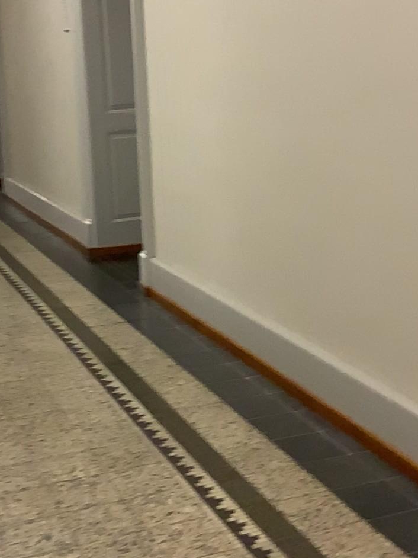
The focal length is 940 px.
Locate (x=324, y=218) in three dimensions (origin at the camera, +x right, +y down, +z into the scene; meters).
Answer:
(0.42, -0.22, 3.43)

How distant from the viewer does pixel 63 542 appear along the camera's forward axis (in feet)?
8.84

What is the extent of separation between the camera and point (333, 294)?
3.45 meters

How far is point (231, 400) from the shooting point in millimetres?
3732

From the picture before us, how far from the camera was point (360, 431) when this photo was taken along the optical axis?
3348mm

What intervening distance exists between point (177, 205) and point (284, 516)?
2.21 metres

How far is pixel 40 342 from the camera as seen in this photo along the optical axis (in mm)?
4517

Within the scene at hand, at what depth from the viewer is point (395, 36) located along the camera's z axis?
114 inches

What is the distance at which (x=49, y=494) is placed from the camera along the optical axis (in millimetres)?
2987

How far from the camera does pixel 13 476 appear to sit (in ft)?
10.2

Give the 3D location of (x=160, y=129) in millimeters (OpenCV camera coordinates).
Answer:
(-250, -772, 4834)

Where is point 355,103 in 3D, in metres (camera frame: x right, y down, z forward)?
(0.49, -0.59, 3.14)

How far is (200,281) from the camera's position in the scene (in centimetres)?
457
